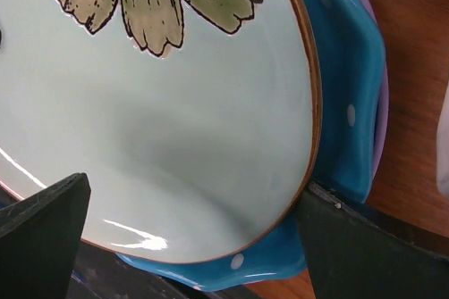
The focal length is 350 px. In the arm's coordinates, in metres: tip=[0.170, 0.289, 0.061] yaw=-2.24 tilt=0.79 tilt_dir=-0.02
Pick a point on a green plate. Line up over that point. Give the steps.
Green plate: at (139, 106)
Where the gripper would land: (194, 176)
Gap right in the picture: about -0.024 m
Gap up in the picture: about 0.029 m
Picture right, in the arm's axes = (cos(yaw), sin(yaw)) = (cos(-2.24), sin(-2.24)) = (-0.620, -0.784)
Picture up, in the arm's axes = (-sin(yaw), cos(yaw)) = (0.784, -0.620)
Move = gap right * picture right + gap up * picture up = -0.024 * (-0.620, -0.784) + 0.029 * (0.784, -0.620) = (0.038, 0.001) m
New position = tip + move = (0.170, 0.289) + (0.038, 0.001) = (0.208, 0.290) m
Length of the move = sqrt(0.038^2 + 0.001^2) = 0.038 m
Already lined up (within 0.02 m)? 0.038 >= 0.02, so no
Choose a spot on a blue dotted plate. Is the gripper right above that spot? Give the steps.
Blue dotted plate: at (349, 97)
Where the gripper would land: (194, 176)
Gap right in the picture: about 0.058 m
Gap up in the picture: about 0.038 m
Picture right, in the arm's axes = (cos(yaw), sin(yaw)) = (cos(-2.24), sin(-2.24)) = (-0.620, -0.784)
Picture up, in the arm's axes = (-sin(yaw), cos(yaw)) = (0.784, -0.620)
Move = gap right * picture right + gap up * picture up = 0.058 * (-0.620, -0.784) + 0.038 * (0.784, -0.620) = (-0.006, -0.069) m
New position = tip + move = (0.170, 0.289) + (-0.006, -0.069) = (0.164, 0.220) m
Length of the move = sqrt((-0.006)^2 + (-0.069)^2) = 0.069 m
Lined up (within 0.02 m)? 0.069 >= 0.02, so no
